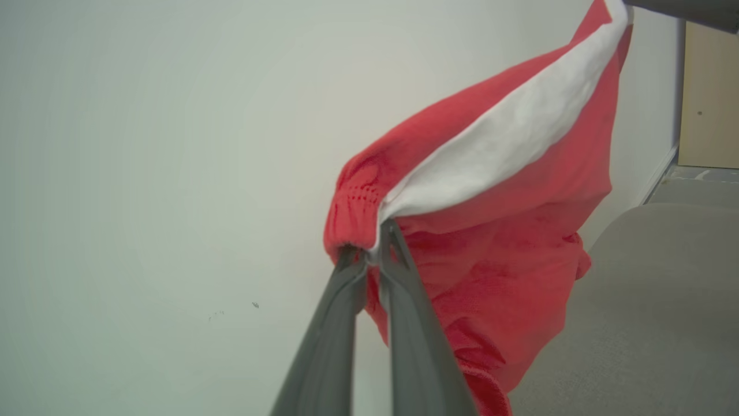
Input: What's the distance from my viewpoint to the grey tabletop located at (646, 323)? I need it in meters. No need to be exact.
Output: approx. 0.37 meters
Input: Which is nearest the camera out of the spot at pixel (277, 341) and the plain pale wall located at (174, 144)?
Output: the plain pale wall located at (174, 144)
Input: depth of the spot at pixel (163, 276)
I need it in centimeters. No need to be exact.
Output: approx. 25 centimeters
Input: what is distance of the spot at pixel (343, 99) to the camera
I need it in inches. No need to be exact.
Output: approx. 12 inches
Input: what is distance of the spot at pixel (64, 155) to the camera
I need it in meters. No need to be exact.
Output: approx. 0.20 meters
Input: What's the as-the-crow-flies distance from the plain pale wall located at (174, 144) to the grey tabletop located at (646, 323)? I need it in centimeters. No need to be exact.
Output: approx. 61 centimeters
